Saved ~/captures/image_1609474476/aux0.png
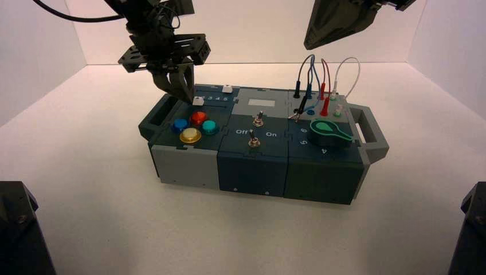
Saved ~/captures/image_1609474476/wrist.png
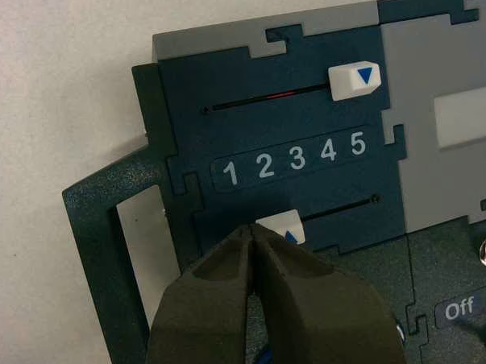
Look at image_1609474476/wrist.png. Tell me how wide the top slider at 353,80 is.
13 millimeters
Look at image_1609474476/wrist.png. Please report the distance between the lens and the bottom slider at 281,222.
147 millimeters
